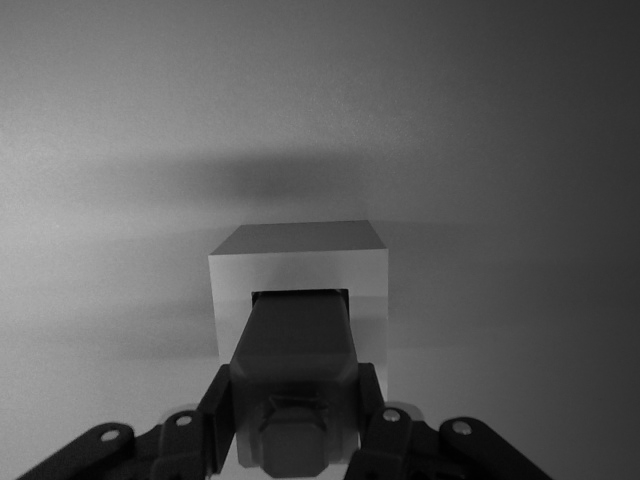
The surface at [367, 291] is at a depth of one hundred ninety-six millimetres.
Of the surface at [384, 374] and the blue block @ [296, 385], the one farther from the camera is the surface at [384, 374].
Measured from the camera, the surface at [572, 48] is two hundred forty-six millimetres away.
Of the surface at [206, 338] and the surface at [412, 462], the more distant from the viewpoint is the surface at [206, 338].
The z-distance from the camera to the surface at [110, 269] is two hundred seventy-five millimetres.
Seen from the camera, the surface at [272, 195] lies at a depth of two hundred sixty-four millimetres.
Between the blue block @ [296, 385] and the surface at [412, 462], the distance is fifty-one millimetres.
